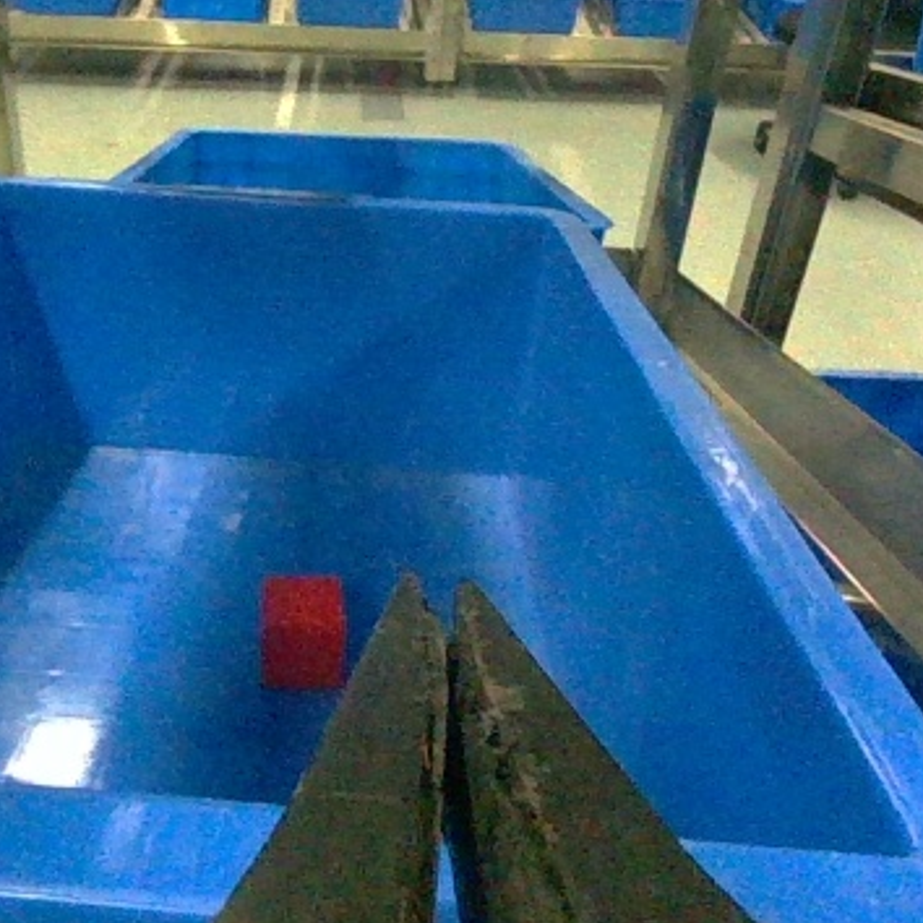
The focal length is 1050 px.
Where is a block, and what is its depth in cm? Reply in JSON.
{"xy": [306, 629], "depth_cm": 44.8}
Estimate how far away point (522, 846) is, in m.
0.068
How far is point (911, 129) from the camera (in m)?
0.826
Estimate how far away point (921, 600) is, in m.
0.592
